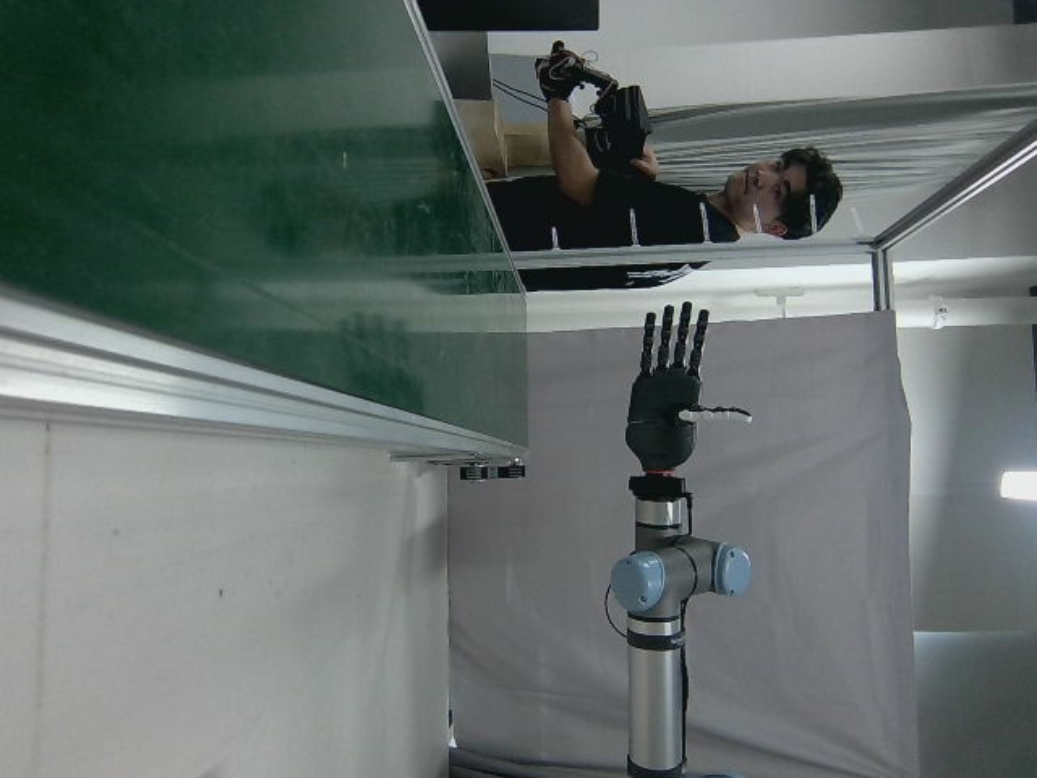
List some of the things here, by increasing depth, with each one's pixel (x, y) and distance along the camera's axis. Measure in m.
1. black glove: [655, 431]; 1.187 m
2. grey fabric backdrop: [807, 673]; 1.484 m

